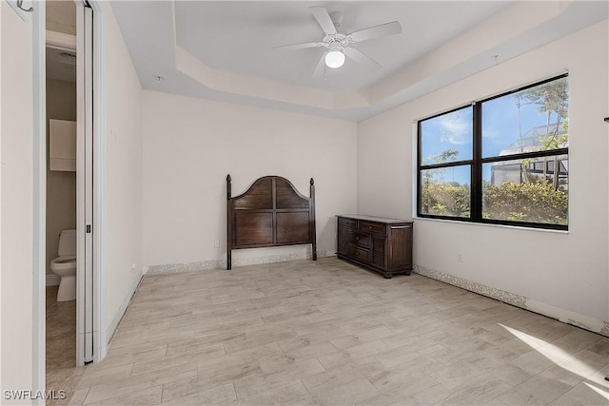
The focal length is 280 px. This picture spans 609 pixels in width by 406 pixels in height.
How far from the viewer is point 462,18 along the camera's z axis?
2.79 meters

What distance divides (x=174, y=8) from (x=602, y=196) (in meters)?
4.19

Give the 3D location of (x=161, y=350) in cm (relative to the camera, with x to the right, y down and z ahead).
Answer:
(-109, 112, 209)

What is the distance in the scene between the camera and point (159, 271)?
4078 millimetres

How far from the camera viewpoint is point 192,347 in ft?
7.00

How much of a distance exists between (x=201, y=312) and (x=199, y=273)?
4.79ft

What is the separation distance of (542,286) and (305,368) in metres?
2.55

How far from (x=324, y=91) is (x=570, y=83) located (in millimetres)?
3171

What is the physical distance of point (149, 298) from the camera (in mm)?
3137

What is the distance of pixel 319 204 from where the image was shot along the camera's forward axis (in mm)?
5254

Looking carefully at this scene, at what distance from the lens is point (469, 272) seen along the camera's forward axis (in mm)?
3438

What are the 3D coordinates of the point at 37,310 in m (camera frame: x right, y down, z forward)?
(-0.98, 0.40, 1.01)

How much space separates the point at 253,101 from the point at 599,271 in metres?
4.53

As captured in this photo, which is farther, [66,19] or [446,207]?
[446,207]

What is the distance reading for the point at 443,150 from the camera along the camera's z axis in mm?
3965

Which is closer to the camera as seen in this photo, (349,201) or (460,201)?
(460,201)

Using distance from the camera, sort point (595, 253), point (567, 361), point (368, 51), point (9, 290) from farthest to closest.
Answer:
point (368, 51), point (595, 253), point (567, 361), point (9, 290)

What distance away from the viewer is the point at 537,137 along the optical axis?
9.52ft

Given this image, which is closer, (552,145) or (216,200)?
(552,145)

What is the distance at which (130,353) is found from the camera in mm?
2039

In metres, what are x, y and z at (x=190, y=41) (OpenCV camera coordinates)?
(-1.33, -1.89, 3.21)

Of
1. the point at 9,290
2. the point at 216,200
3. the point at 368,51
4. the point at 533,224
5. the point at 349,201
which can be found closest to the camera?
the point at 9,290

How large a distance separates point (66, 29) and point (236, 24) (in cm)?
157
